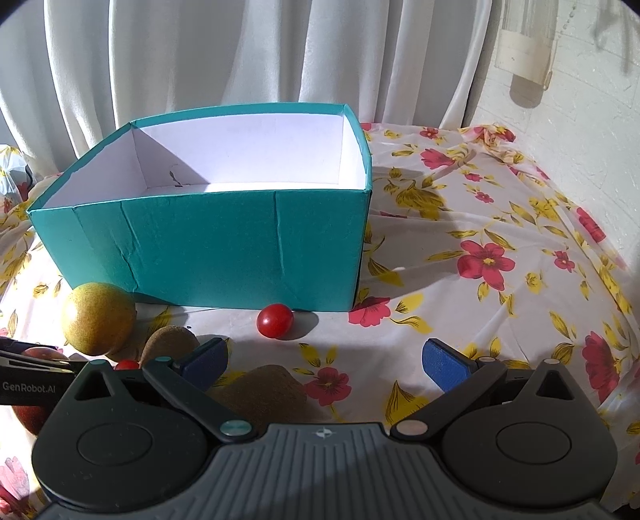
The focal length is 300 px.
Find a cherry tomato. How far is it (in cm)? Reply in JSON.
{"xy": [274, 322], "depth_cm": 20.7}
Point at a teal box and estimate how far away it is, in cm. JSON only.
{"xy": [243, 206], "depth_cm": 16.3}
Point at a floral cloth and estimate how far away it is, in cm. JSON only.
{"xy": [479, 257], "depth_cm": 29.1}
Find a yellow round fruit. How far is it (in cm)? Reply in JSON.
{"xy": [99, 313], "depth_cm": 16.8}
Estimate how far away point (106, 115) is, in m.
0.373
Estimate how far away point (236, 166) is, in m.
0.356
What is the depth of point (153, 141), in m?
0.319
